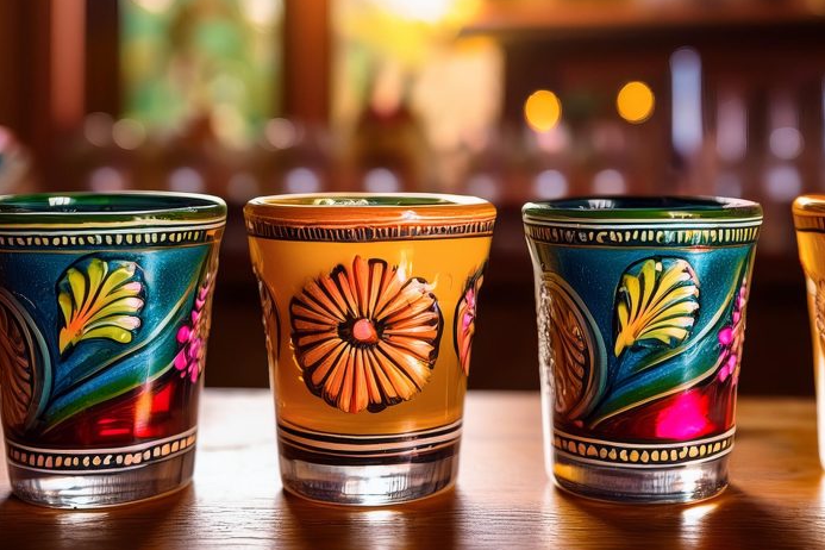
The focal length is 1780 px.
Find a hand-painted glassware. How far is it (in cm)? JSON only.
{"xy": [97, 338], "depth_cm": 34.3}
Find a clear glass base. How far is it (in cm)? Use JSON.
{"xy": [101, 483], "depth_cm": 34.8}
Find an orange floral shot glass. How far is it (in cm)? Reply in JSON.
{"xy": [369, 336], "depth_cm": 34.6}
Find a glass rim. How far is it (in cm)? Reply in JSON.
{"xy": [95, 207], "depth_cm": 37.5}
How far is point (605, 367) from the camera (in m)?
0.35
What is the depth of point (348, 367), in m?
0.35
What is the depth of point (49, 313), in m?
0.34
